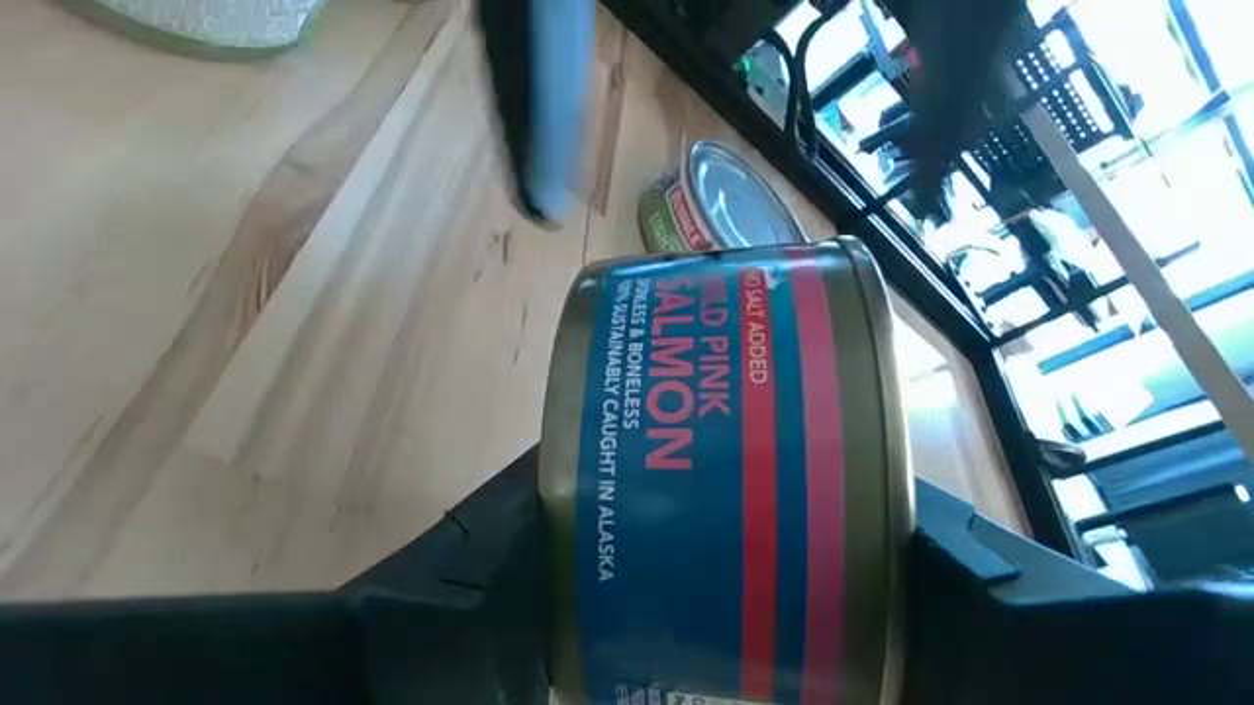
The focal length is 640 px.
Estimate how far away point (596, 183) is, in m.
0.275
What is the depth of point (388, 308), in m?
0.170
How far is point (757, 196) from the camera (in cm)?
30.6
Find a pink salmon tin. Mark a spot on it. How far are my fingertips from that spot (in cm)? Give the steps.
Where the fingertips would meet: pixel (702, 460), depth ≈ 10.9 cm
Pink salmon tin: pixel (735, 470), depth ≈ 7.3 cm
Ahead = object depth − fingertip depth = 7.3 − 10.9 = -3.6 cm
Right of the fingertips ≈ 0.0 cm
Down from the fingertips ≈ -0.5 cm
Straight-line distance = √(ahead² + right² + down²) = √((-3.6)² + 0.0² + (-0.5)²) = 3.6 cm
